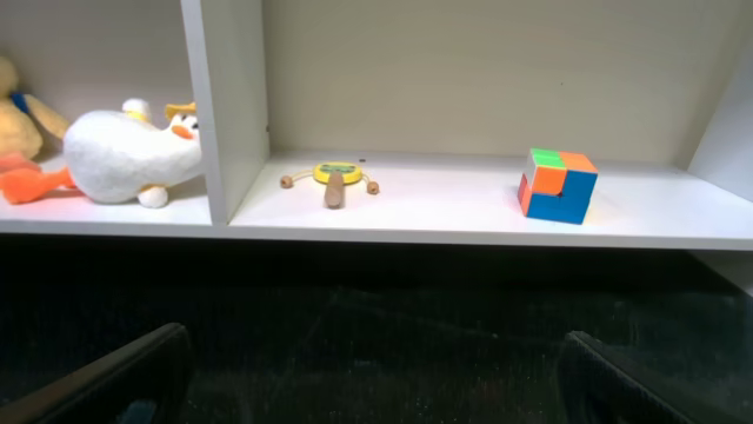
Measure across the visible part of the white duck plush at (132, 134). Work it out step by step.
True size ≈ 8.6 cm
Edge pixels: (132, 99), (132, 198)
Size in the image = 198 - 99 = 99 px
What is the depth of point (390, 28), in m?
0.413
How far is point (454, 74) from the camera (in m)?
0.438
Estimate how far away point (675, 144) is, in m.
0.489
